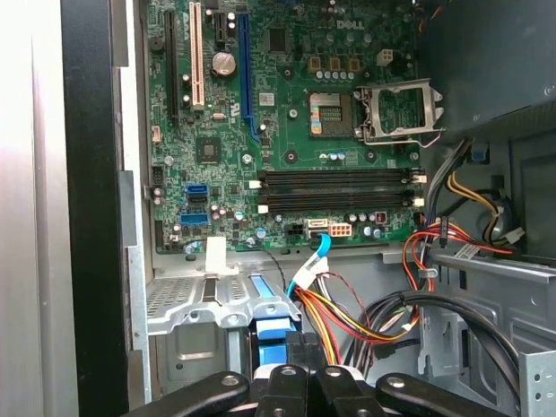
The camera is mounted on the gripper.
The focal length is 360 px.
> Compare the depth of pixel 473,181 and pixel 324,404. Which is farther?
It would be pixel 473,181.
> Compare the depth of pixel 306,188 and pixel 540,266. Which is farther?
It would be pixel 306,188.
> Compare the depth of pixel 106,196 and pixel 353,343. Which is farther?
It would be pixel 353,343.
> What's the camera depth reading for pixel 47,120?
Maybe 30.1 centimeters.
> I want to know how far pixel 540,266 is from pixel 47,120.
Approximately 39.1 centimeters.
